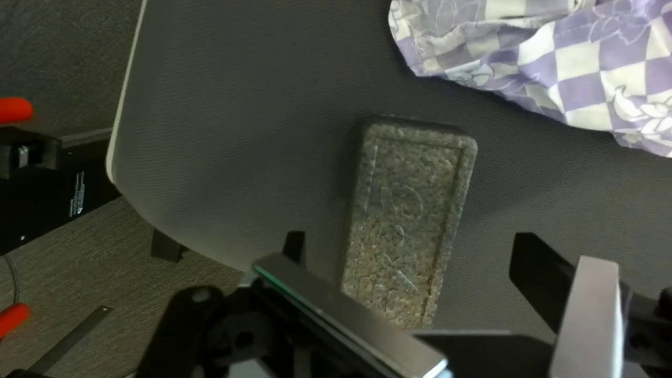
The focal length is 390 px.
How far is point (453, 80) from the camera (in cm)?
17.7
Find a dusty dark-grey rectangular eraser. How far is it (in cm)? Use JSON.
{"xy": [418, 154], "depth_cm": 17.4}
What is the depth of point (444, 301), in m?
0.231
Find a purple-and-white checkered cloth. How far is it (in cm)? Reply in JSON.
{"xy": [570, 55], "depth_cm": 15.4}
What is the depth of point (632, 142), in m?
0.178
